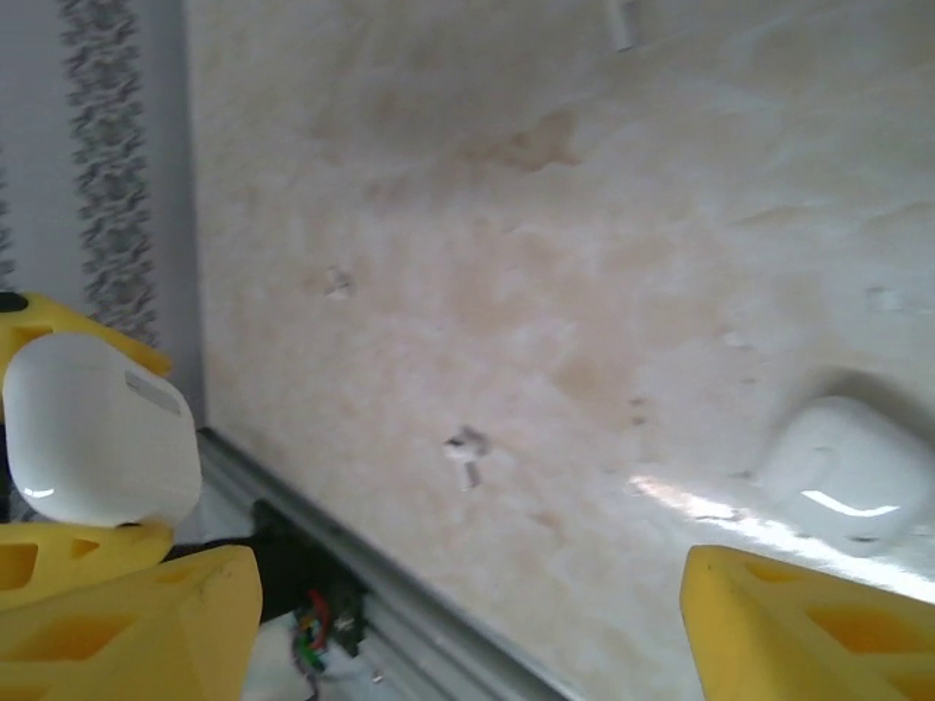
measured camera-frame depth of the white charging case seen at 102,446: 12.4 centimetres
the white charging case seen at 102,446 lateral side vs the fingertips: left
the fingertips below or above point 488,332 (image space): below
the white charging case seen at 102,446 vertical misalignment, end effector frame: up: 0.1 centimetres
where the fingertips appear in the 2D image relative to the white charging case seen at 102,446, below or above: below
